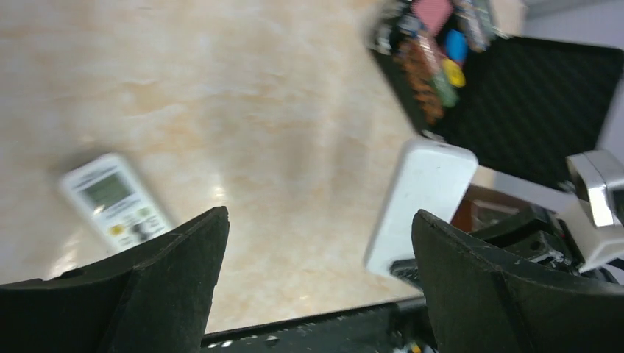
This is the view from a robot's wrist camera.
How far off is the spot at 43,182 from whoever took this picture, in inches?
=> Approximately 10 inches.
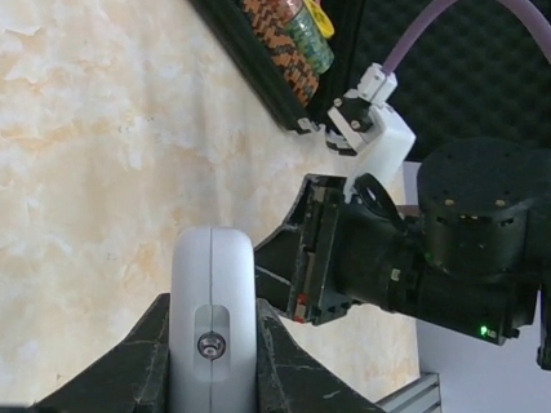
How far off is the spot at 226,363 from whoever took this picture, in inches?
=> Approximately 4 inches.
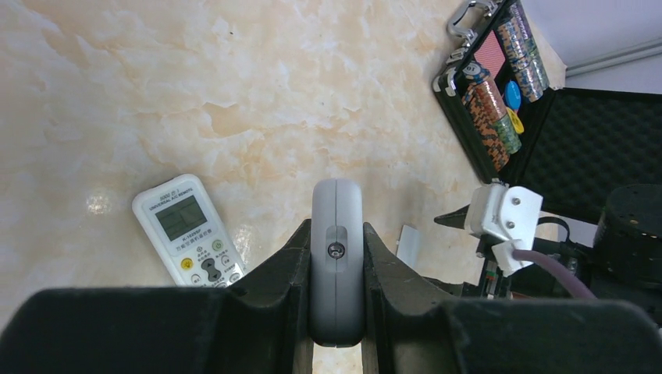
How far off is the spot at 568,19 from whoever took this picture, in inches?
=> Approximately 29 inches.
